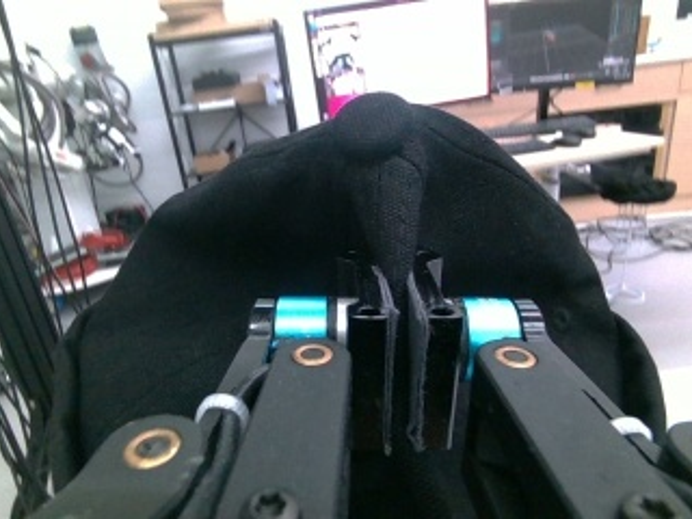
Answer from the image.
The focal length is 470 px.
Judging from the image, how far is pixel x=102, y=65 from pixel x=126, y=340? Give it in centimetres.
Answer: 337.6
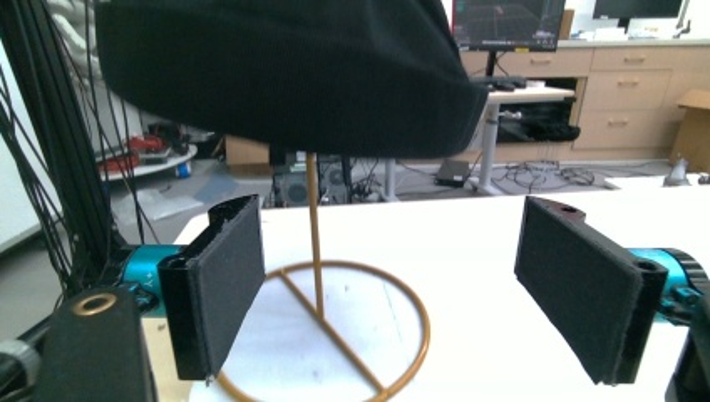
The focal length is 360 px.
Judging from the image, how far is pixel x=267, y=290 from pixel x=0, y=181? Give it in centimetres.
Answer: 185.6
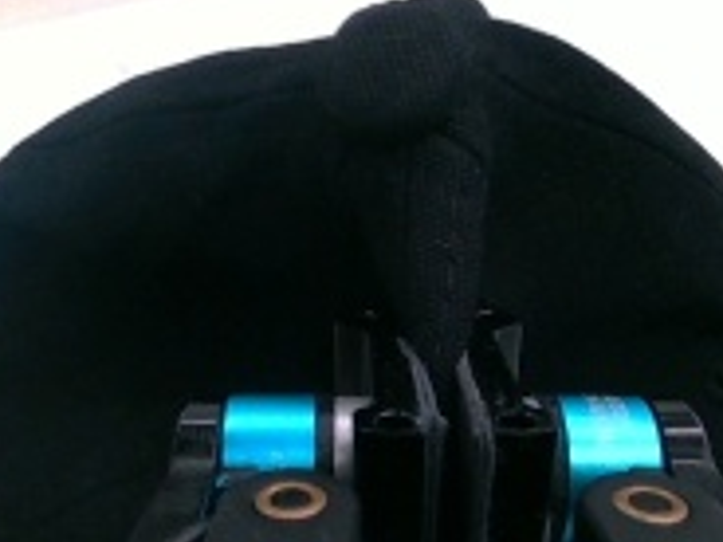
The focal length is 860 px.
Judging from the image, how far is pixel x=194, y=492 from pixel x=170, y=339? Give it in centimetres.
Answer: 5.0
